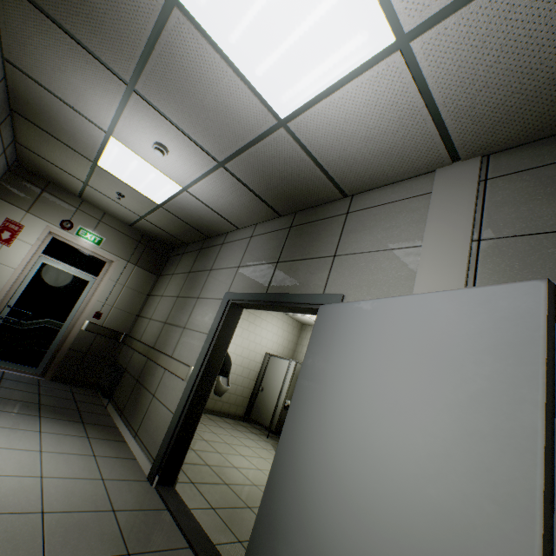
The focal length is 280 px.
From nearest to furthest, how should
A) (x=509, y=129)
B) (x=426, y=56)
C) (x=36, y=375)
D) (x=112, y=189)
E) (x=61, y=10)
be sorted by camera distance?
(x=426, y=56), (x=509, y=129), (x=61, y=10), (x=112, y=189), (x=36, y=375)

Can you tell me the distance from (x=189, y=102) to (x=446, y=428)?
2.86m

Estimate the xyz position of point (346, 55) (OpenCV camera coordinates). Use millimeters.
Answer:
(413, -1351, 1686)

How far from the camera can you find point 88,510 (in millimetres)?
2186

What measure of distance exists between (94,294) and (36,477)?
3.91 meters

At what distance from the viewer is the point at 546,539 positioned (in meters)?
0.76

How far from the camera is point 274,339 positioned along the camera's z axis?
8648mm

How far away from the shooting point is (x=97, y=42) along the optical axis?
2170 mm

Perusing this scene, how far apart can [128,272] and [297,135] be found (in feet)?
16.9

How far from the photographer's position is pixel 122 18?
6.36 feet

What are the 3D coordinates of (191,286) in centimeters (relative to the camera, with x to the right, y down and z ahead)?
(-146, 14, 468)

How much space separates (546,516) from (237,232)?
411cm

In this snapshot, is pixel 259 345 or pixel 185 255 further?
pixel 259 345

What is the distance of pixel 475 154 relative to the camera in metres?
1.98

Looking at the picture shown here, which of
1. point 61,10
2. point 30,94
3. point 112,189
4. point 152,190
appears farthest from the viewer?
point 112,189

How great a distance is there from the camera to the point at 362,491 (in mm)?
1254

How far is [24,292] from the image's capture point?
16.6 feet

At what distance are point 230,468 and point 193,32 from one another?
495 cm

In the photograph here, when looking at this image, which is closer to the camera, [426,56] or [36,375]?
[426,56]

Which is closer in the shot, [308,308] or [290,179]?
[308,308]

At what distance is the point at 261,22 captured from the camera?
1676mm

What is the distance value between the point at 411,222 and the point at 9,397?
532cm

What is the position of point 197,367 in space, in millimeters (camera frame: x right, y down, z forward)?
(-953, 1056, 3297)
